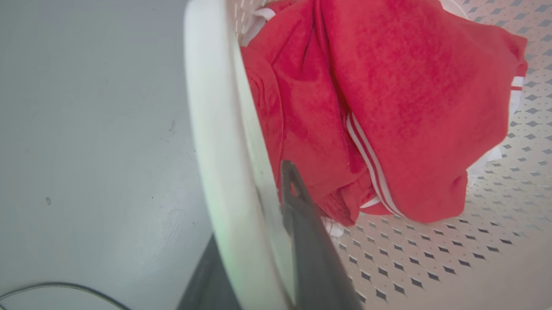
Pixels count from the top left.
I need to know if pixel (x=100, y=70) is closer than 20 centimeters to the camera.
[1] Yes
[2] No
2
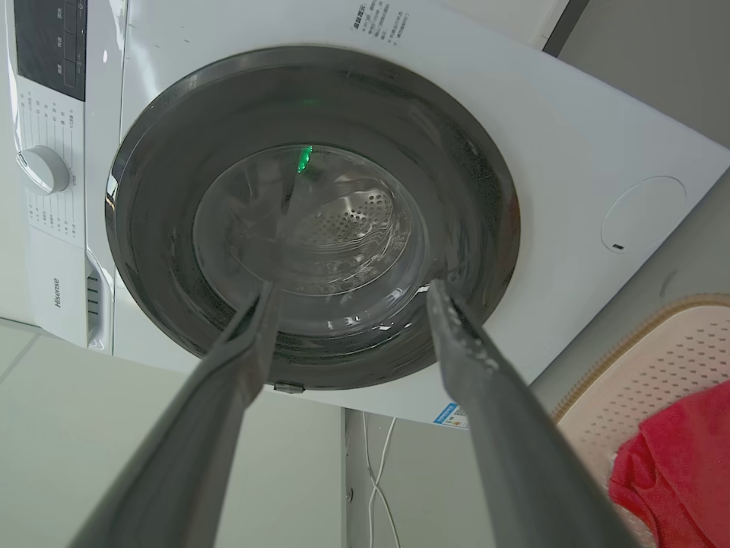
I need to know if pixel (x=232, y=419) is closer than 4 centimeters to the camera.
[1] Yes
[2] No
2
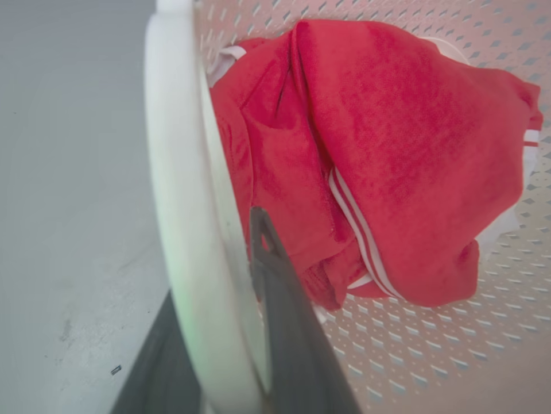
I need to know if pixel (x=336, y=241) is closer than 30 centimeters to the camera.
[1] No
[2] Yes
2
